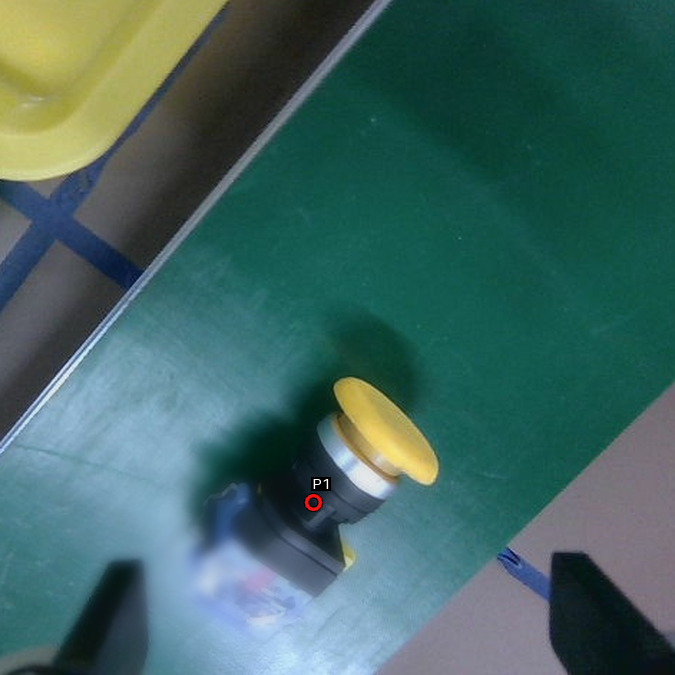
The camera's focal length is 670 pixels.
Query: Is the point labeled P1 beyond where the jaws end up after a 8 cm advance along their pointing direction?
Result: No.
